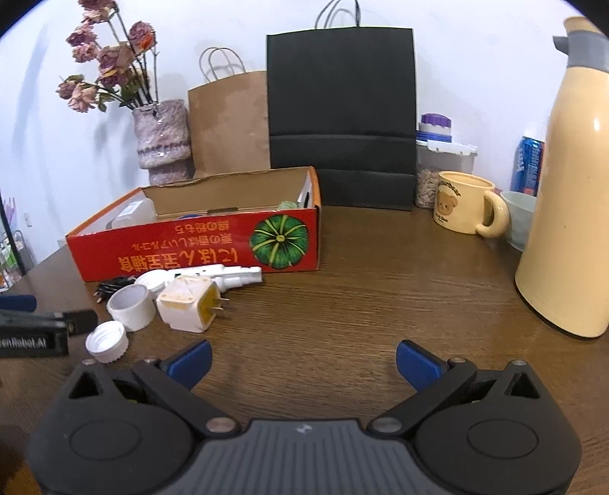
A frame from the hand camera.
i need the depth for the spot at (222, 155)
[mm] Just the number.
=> 535
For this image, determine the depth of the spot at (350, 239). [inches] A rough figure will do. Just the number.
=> 14
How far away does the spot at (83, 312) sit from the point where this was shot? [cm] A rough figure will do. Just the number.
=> 16
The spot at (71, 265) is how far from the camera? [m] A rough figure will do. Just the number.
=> 0.36
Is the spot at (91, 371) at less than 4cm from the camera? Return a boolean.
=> false
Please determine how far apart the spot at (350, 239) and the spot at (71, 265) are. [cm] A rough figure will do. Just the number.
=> 46
